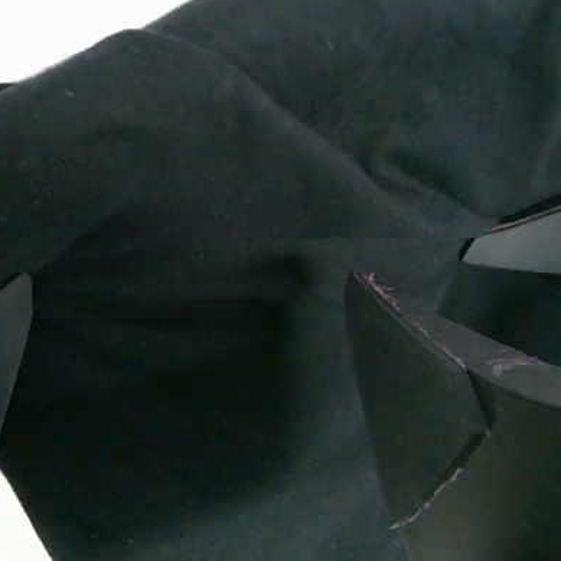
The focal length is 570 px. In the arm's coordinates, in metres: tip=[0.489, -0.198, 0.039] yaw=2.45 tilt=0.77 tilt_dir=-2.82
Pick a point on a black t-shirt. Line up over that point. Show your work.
Black t-shirt: at (443, 62)
Where the gripper would land: (183, 284)
Gap right in the picture ≈ 0.082 m
Gap up in the picture ≈ 0.056 m
Picture right, in the arm's axes = (cos(yaw), sin(yaw)) = (cos(2.45), sin(2.45)) = (-0.770, 0.638)
Picture up, in the arm's axes = (-sin(yaw), cos(yaw)) = (-0.638, -0.770)
Move = gap right * picture right + gap up * picture up = 0.082 * (-0.770, 0.638) + 0.056 * (-0.638, -0.770) = (-0.099, 0.009) m
New position = tip + move = (0.489, -0.198) + (-0.099, 0.009) = (0.390, -0.189) m
Length of the move = sqrt((-0.099)^2 + 0.009^2) = 0.099 m
Lined up before moving (within 0.02 m)? 0.099 >= 0.02, so no
